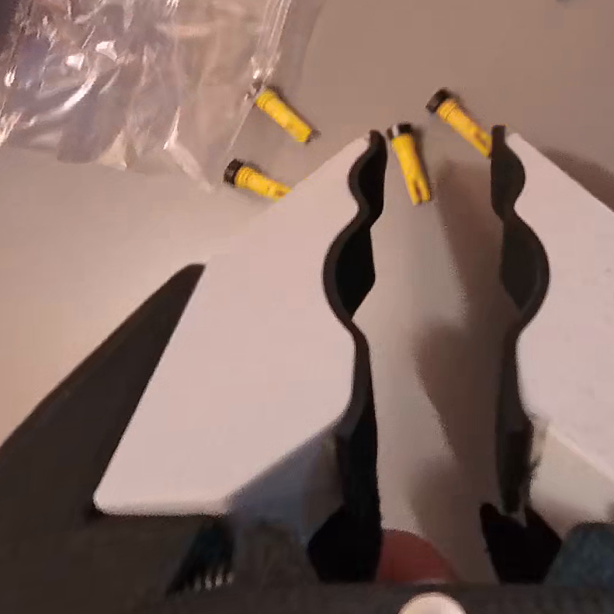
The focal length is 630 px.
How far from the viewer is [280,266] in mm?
96

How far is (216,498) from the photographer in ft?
0.231

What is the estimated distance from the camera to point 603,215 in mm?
94

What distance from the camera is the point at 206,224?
0.630 feet

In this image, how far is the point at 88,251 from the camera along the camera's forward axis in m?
0.205

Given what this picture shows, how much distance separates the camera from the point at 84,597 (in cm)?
6.6

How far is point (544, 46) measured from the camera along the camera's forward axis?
6.18 inches

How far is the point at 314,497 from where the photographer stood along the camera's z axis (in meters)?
0.077
